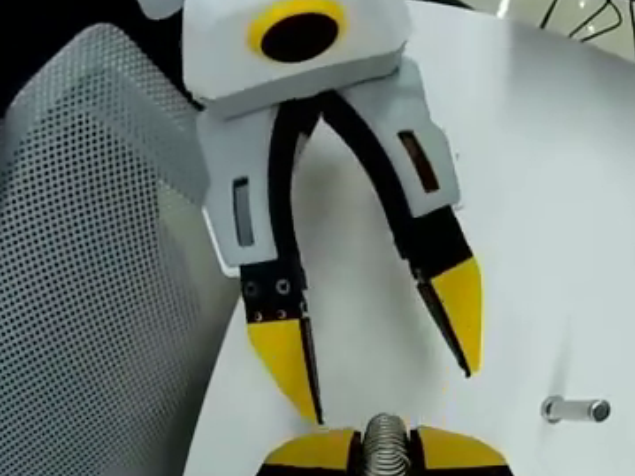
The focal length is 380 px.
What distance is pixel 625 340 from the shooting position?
0.583ft

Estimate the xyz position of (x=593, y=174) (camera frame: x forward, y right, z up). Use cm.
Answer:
(23.2, 21.1, 5.5)

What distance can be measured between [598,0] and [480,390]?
2.602m

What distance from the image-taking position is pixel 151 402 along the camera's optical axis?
22.3 cm

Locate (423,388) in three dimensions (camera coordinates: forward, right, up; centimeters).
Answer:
(19.5, 5.9, -8.6)

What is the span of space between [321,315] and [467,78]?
237 millimetres

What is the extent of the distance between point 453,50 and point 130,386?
0.384 m

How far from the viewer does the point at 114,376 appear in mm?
202

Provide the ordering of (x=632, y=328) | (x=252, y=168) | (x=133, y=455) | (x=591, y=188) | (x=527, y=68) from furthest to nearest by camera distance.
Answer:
(x=527, y=68), (x=591, y=188), (x=133, y=455), (x=632, y=328), (x=252, y=168)

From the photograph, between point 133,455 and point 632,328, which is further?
point 133,455

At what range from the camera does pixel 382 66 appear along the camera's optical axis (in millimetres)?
119

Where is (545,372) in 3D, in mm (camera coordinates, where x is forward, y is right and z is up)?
(183, 135, -80)

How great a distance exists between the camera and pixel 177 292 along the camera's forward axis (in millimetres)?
245

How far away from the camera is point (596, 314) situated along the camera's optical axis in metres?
0.190

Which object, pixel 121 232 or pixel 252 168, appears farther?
pixel 121 232

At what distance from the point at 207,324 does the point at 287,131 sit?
17.9 centimetres

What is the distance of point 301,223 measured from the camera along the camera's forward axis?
25.4cm

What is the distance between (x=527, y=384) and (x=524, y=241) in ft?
0.310

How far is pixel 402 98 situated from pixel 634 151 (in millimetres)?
261

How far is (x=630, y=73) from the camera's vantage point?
0.897 feet

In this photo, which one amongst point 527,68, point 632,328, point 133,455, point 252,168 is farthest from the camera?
point 527,68

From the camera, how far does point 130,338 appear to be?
0.701ft
